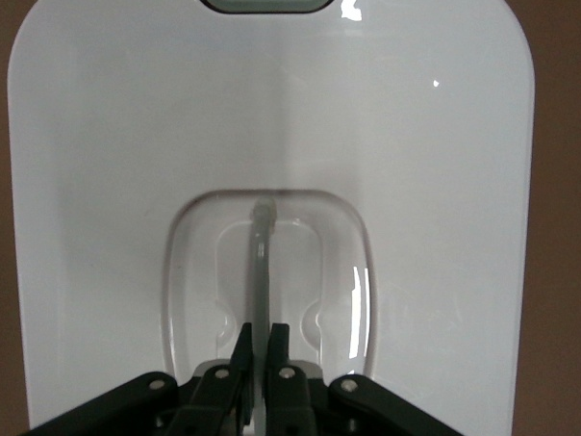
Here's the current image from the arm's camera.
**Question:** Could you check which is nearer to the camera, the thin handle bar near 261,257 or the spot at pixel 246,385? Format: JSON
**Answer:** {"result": "spot at pixel 246,385"}

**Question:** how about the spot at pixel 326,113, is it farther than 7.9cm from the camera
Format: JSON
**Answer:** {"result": true}

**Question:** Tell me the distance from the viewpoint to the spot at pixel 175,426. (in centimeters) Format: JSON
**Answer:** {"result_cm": 8.7}

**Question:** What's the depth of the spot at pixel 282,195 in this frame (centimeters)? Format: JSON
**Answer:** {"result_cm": 16.5}

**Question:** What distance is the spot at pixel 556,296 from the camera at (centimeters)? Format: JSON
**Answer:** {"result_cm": 17.8}

